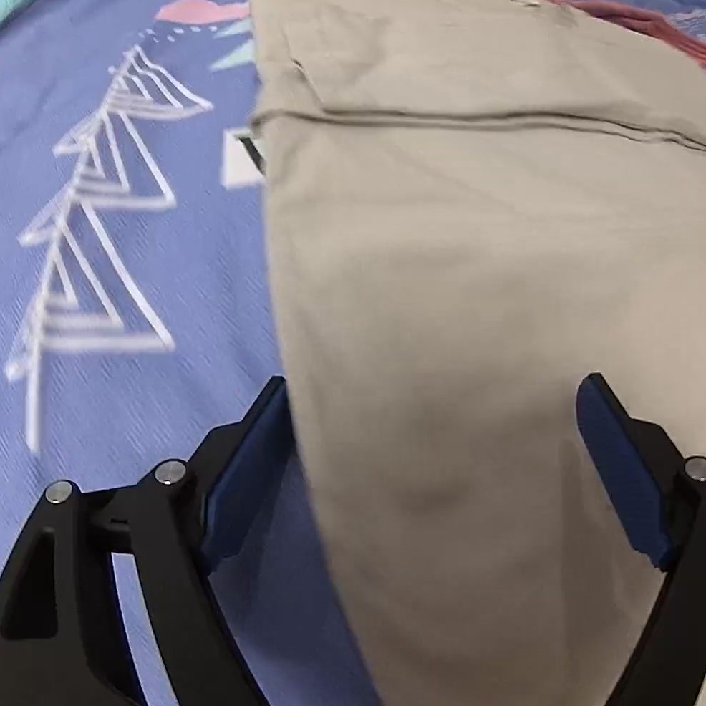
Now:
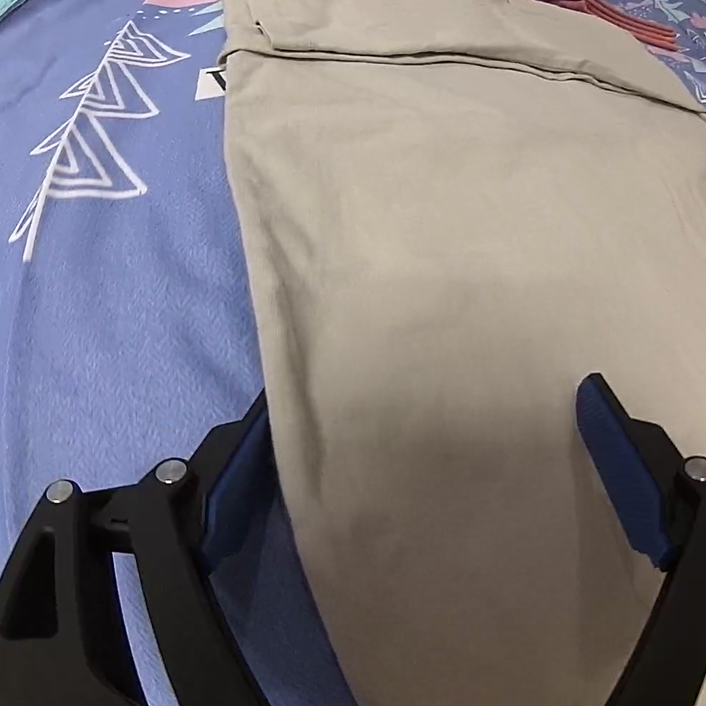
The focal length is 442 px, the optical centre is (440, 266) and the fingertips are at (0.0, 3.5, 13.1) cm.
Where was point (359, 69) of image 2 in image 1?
[432, 139]
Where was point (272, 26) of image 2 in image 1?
[317, 70]
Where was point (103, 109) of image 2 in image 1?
[103, 193]
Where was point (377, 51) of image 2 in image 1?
[453, 112]
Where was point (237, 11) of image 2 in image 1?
[271, 40]
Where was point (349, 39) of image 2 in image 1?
[414, 90]
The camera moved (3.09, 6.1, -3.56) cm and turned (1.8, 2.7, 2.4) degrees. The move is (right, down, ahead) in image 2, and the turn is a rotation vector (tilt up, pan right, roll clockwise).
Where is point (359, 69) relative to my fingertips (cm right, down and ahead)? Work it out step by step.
Same point in image 1: (432, 139)
Lens distortion: too large to triangulate
Depth ≈ 22.4 cm
Right of the camera ≈ -4.5 cm
Down from the camera ≈ -10.8 cm
Offset = (right, down, depth) - fingertips = (-4.5, -10.8, 22.4) - (0.0, 3.5, 13.1) = (-4.5, -14.3, 9.3) cm
Between the fingers? no
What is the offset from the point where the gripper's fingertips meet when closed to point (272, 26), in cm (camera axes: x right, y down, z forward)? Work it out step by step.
Same point in image 1: (317, 70)
Lens distortion: too large to triangulate
Depth ≈ 23.0 cm
Right of the camera ≈ -10.4 cm
Down from the camera ≈ -14.8 cm
Offset = (right, down, depth) - fingertips = (-10.4, -14.8, 23.0) - (0.0, 3.5, 13.1) = (-10.4, -18.3, 9.9) cm
Between the fingers? no
